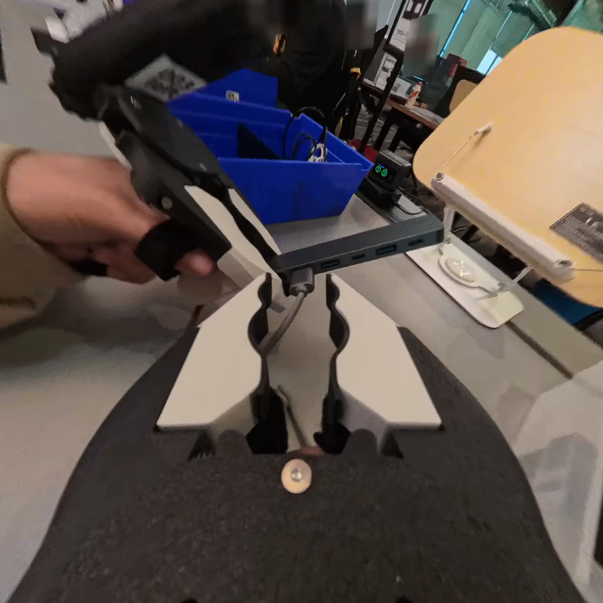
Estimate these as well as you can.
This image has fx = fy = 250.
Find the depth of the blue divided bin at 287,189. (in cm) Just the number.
35.8

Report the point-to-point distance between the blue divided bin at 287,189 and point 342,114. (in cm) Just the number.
114.9

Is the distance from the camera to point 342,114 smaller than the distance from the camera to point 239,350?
No.

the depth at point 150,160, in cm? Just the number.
12.4

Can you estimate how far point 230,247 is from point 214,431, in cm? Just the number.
10.2

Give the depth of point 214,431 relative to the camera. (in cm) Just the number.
6.3

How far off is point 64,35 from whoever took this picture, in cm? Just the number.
74.9

